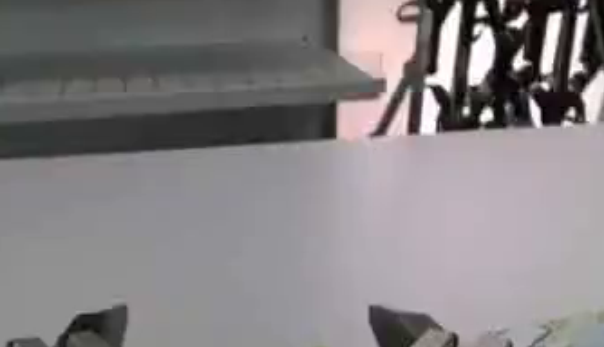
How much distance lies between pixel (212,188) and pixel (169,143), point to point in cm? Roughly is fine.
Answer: 92 cm
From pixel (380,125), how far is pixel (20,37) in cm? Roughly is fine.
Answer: 89 cm
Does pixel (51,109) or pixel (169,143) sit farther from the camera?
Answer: Pixel (169,143)
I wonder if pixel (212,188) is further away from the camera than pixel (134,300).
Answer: Yes
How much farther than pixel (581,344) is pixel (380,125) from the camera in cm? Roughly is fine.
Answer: 122 cm
